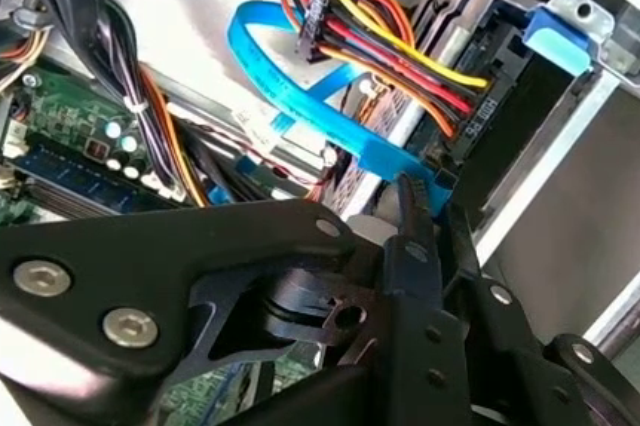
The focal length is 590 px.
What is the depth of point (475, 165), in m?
0.164
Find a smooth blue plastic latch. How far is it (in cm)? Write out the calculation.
Location: (551, 36)
Endpoints: (530, 23), (592, 64)
Size in pixels = sqrt((592 - 530)^2 + (64 - 23)^2) = 74 px
True size: about 1.8 cm
Depth = focal length * true size / size in pixels = 590 * 1.8 / 74 = 14.4 cm
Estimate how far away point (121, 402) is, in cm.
6.9
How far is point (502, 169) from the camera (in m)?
0.165
